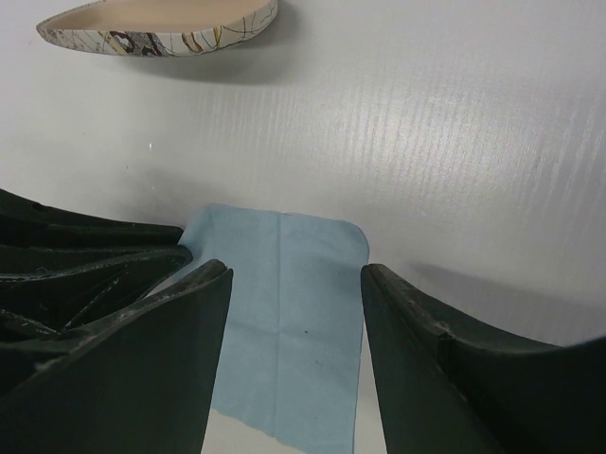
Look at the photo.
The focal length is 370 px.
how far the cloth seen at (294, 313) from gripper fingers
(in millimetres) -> 66 millimetres
